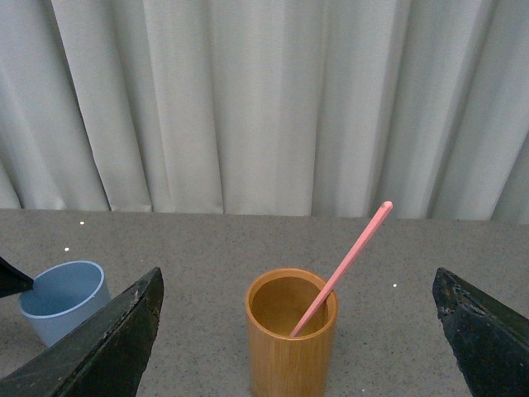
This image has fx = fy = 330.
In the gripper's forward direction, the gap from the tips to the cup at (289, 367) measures 9.4cm.
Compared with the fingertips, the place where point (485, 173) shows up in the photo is higher.
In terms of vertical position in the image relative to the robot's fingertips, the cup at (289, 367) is further down.
